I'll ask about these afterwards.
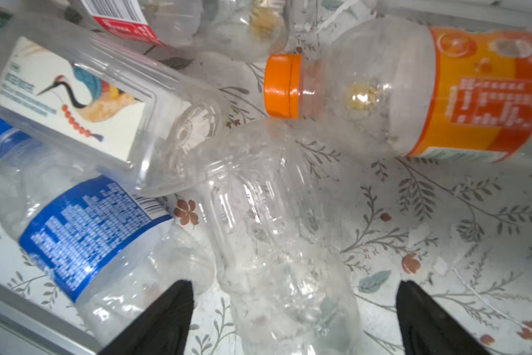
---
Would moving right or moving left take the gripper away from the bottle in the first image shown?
Right
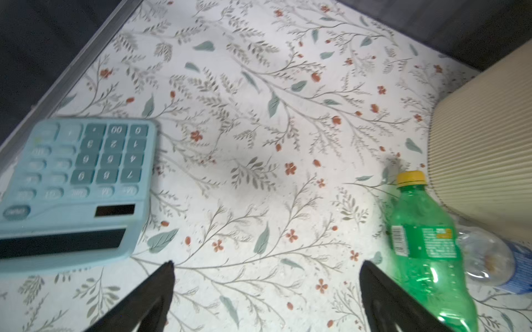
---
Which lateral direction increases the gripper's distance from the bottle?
Left
